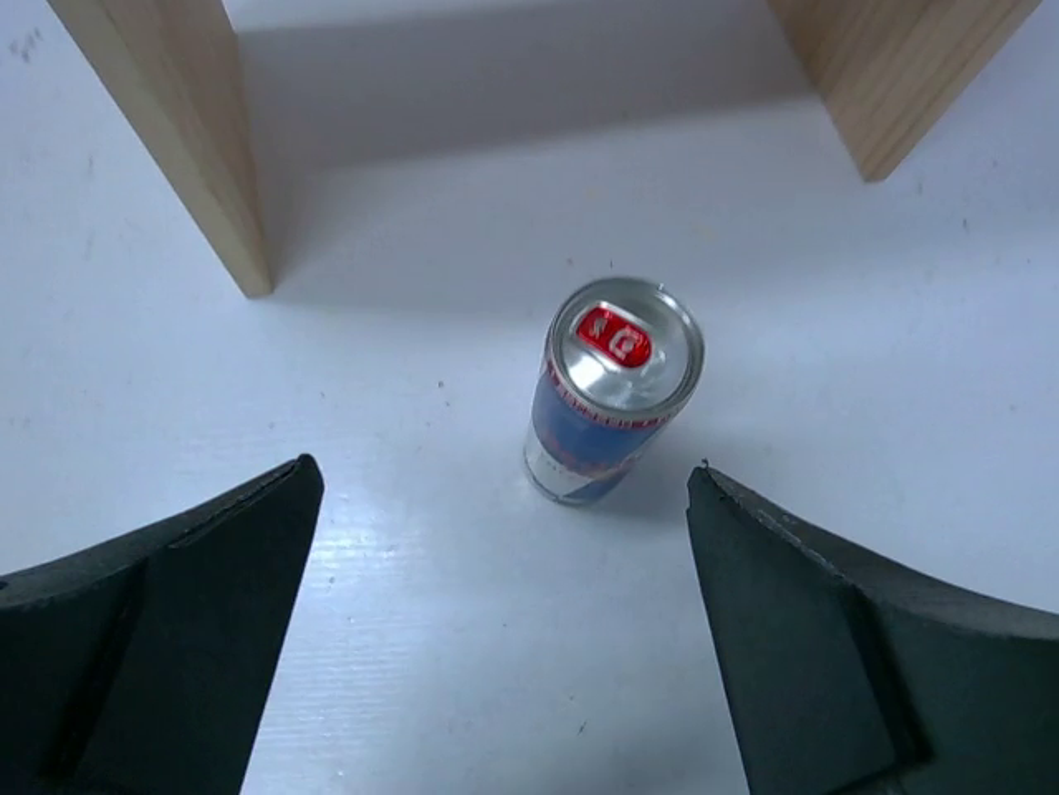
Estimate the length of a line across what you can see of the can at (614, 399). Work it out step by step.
Real size ≈ 4.7 cm
Endpoints: (546, 342), (655, 434)
Apparent size = sqrt((655 - 546)^2 + (434 - 342)^2) = 143 px
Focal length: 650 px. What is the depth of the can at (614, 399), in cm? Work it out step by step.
Distance from the camera = focal length * real size / apparent size = 650 * 4.7 / 143 = 21.4 cm
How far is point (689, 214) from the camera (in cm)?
39.1
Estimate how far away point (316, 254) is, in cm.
36.4
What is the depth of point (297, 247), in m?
0.365
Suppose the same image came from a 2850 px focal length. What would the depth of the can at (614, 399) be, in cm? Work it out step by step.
Distance from the camera = focal length * real size / apparent size = 2850 * 4.7 / 143 = 93.7 cm
